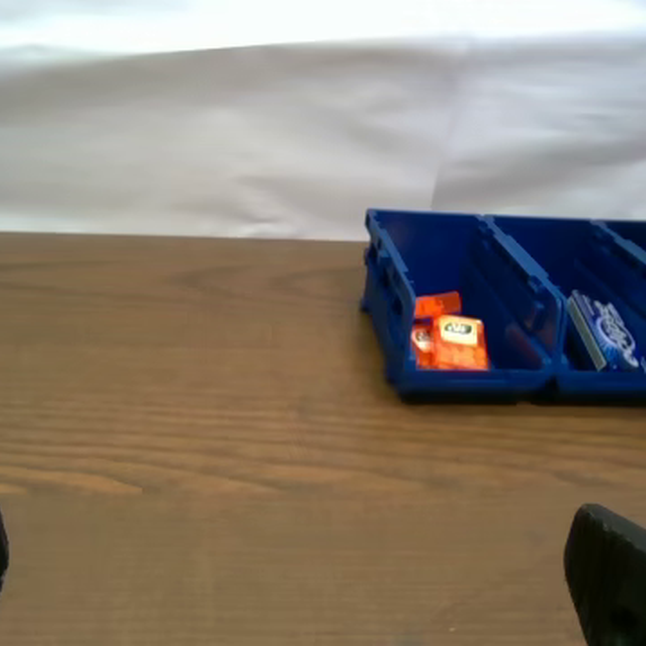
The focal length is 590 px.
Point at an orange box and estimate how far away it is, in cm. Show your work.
Position in the image: (459, 333)
Endpoints: (434, 342), (484, 342)
Size in the image = 484 - 434 = 50 px
Physical size: about 3.5 cm
Depth = focal length * physical size / size in the image = 590 * 3.5 / 50 = 41.3 cm
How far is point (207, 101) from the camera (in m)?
0.55
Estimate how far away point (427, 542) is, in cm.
30.3
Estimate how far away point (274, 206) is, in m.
0.60
